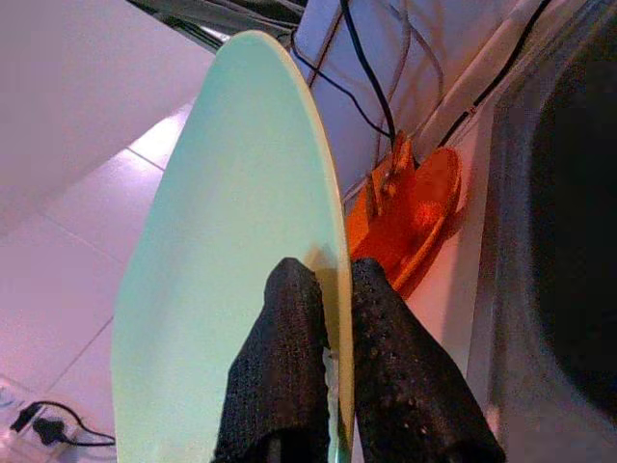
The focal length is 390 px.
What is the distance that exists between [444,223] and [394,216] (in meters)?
0.05

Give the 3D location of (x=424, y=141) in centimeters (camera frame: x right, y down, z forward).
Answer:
(15.8, -11.4, 51.9)

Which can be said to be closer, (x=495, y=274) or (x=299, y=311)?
(x=299, y=311)

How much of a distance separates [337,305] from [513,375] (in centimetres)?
13.3

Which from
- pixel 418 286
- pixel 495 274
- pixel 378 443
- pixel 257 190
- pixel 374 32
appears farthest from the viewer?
pixel 374 32

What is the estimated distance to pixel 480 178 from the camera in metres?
0.34

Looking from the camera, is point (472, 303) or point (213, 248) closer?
point (213, 248)

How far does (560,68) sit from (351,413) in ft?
1.14

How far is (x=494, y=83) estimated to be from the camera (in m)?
0.43

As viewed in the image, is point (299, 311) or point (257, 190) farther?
point (257, 190)

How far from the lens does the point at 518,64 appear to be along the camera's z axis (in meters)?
0.40

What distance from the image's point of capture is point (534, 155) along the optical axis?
0.29m

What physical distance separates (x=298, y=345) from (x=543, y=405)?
0.14 meters

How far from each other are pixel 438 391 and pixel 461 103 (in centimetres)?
47.1

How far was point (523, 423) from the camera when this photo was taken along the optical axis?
153mm

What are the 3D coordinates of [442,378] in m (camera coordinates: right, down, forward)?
(0.022, 0.025, 0.064)

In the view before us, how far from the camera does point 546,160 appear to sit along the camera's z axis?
29.1cm

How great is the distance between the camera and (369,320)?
0.07 metres

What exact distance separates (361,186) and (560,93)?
1.064 feet

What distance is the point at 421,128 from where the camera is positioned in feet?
1.69

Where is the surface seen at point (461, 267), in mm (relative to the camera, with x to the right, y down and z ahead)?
(109, 29, 273)

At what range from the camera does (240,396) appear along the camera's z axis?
2.50 inches

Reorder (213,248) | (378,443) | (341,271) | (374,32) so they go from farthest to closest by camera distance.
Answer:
1. (374,32)
2. (213,248)
3. (341,271)
4. (378,443)
